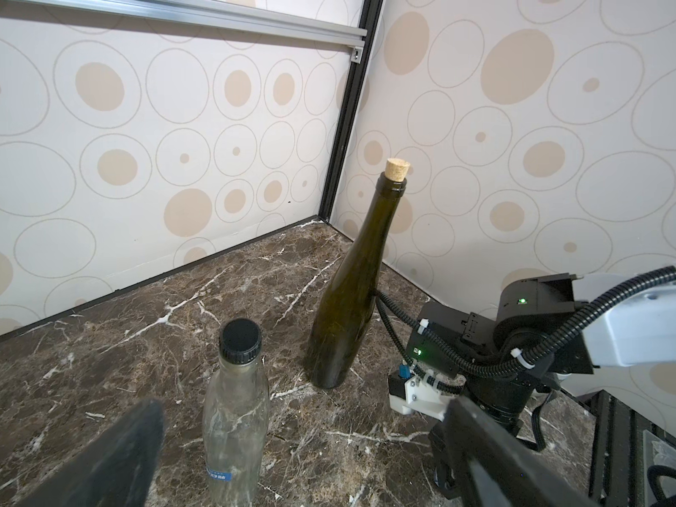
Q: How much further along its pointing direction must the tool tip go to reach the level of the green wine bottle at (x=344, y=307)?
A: Around 22.9 cm
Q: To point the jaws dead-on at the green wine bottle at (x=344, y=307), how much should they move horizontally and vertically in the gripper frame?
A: Right: 5.3 cm, down: 13.3 cm
